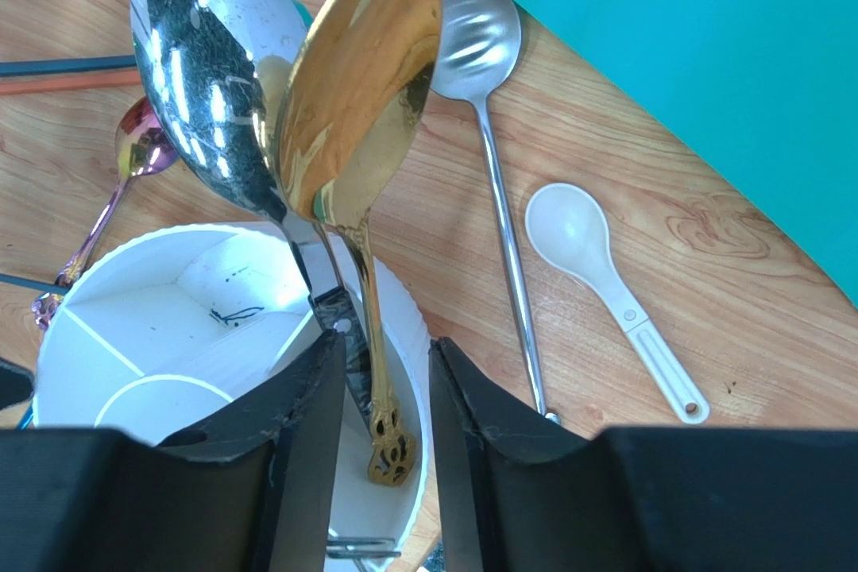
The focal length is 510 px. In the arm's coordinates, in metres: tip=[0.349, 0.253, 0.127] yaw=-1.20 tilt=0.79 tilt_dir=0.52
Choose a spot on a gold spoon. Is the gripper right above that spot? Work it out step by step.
Gold spoon: at (361, 74)
Spot straight below the gripper: (402, 322)
Gap right in the picture ≈ 0.005 m, ignoring height (the point only appears left of the landing spot because of the viewpoint)
Gap up in the picture ≈ 0.060 m
Picture right, in the arm's axes = (cos(yaw), sin(yaw)) = (cos(-1.20), sin(-1.20)) = (0.362, -0.932)
Picture up, in the arm's axes = (-sin(yaw), cos(yaw)) = (0.932, 0.362)
Move = gap right × picture right + gap up × picture up = 0.005 × (0.362, -0.932) + 0.060 × (0.932, 0.362) = (0.058, 0.017) m
Target = tip + move = (0.349, 0.253) + (0.058, 0.017) = (0.407, 0.270) m
Distance to move = √(0.058² + 0.017²) = 0.060 m
Lined up (within 0.02 m)? 0.060 ≥ 0.02, so no
